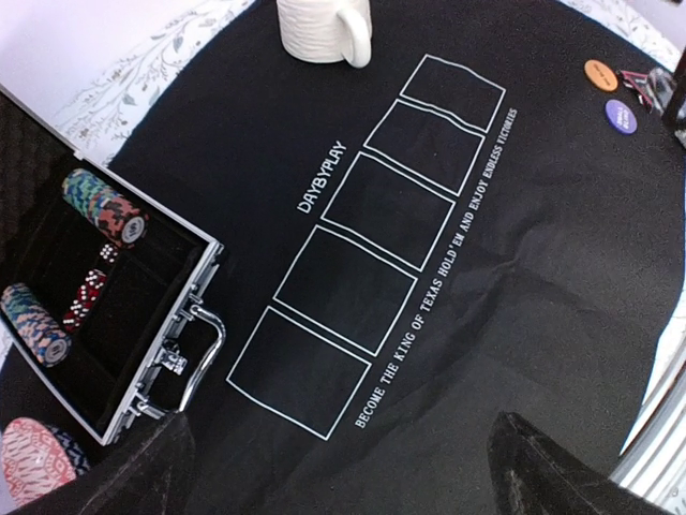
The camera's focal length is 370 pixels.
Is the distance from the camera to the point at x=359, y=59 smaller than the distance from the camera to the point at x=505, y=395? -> no
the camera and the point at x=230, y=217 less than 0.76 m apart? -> yes
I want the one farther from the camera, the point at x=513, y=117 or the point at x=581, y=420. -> the point at x=513, y=117
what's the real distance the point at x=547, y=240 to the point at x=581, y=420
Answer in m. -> 0.162 m
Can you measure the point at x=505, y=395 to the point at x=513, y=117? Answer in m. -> 0.263 m
